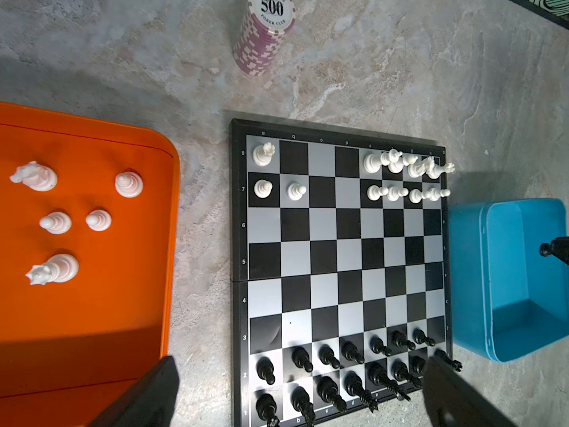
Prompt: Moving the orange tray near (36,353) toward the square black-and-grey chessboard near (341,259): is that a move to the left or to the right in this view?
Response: right

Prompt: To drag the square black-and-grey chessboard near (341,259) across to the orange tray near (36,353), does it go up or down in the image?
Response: down

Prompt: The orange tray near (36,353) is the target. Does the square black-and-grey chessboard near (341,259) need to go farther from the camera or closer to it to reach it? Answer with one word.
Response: closer

